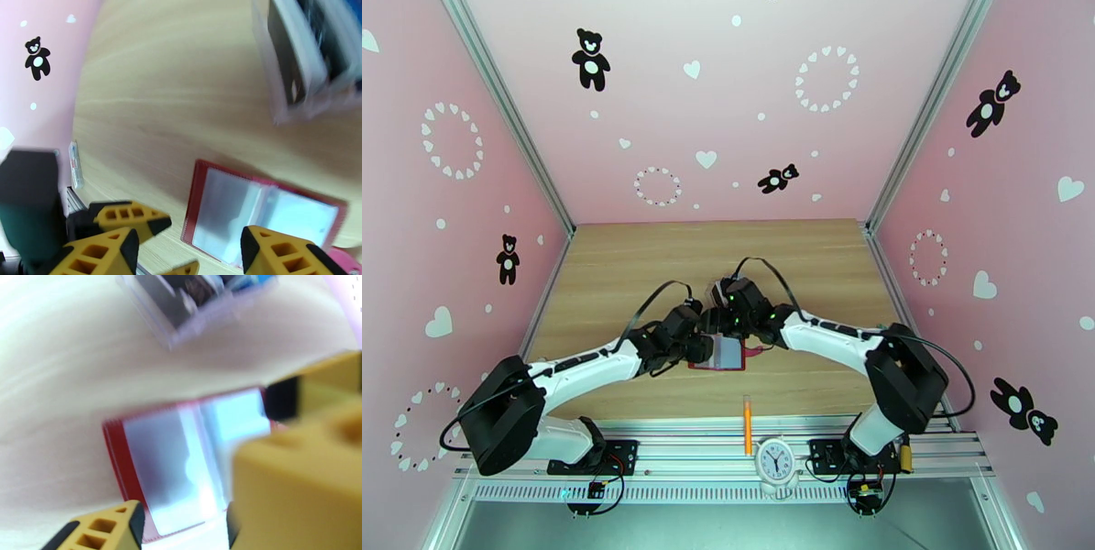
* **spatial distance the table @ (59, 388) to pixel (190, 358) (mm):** 117
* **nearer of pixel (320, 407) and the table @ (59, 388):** pixel (320, 407)
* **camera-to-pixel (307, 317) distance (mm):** 230
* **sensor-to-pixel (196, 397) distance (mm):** 161
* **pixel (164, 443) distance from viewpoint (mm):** 144
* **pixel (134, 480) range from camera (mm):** 136
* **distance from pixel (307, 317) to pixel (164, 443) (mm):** 304
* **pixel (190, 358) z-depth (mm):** 163
